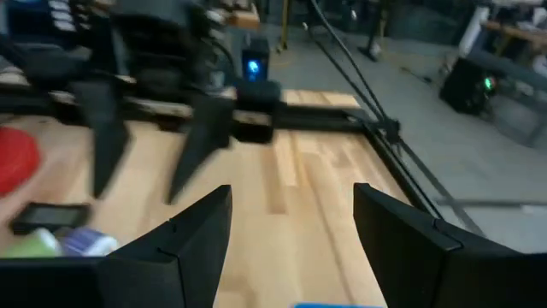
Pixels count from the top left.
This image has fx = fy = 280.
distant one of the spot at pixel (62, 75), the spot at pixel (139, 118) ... spot at pixel (139, 118)
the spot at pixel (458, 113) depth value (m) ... 2.889
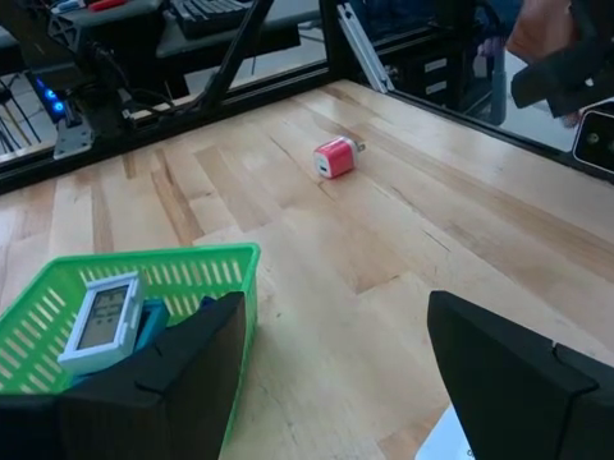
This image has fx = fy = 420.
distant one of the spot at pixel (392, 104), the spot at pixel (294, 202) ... spot at pixel (392, 104)
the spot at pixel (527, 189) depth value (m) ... 0.342
